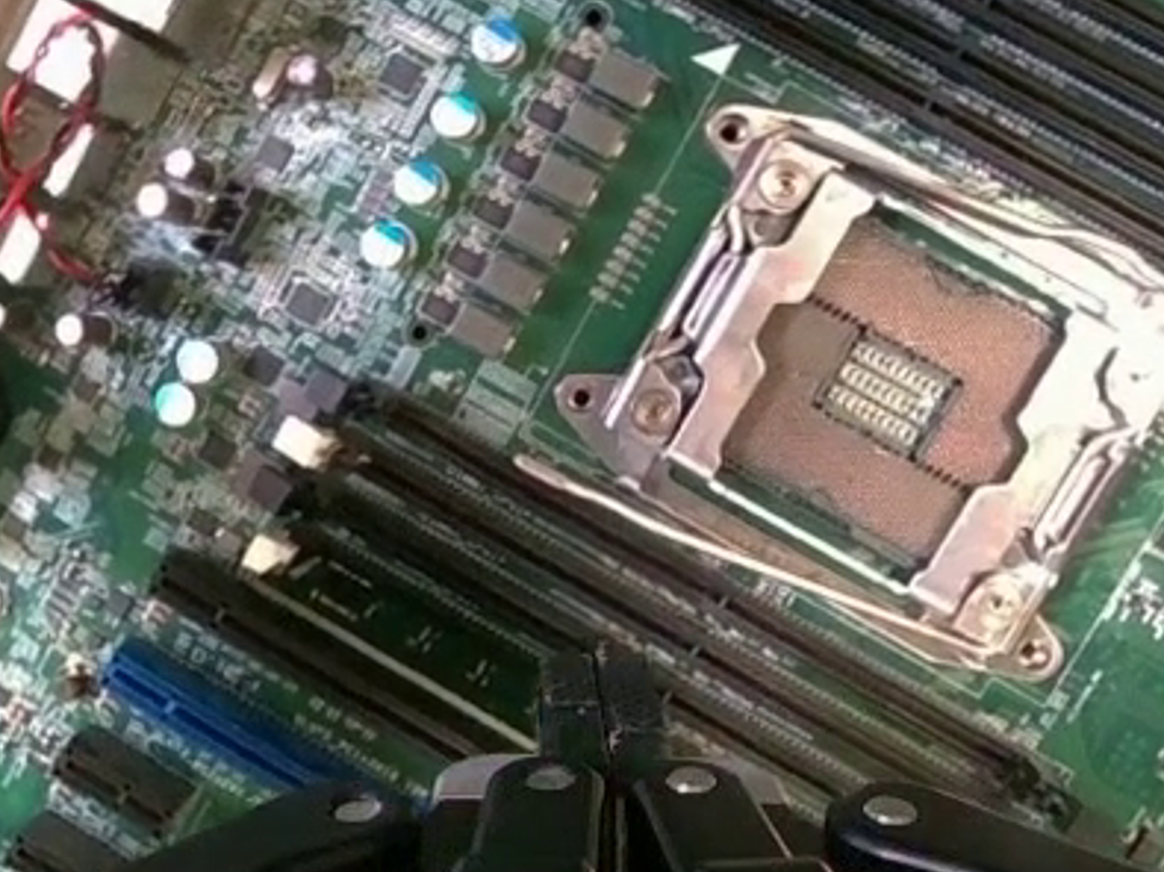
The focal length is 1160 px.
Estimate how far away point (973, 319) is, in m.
0.205
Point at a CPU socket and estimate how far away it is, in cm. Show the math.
Pixel: (894, 387)
Endpoints: (670, 298), (1111, 488)
Size in pixels = sqrt((1111 - 670)^2 + (488 - 298)^2) = 480 px
True size ≈ 8.3 cm
Depth = focal length * true size / size in pixels = 1160 * 8.3 / 480 = 20.1 cm
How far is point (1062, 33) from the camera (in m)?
0.200
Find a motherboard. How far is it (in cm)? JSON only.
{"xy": [788, 263], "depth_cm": 20.1}
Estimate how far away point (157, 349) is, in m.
0.224
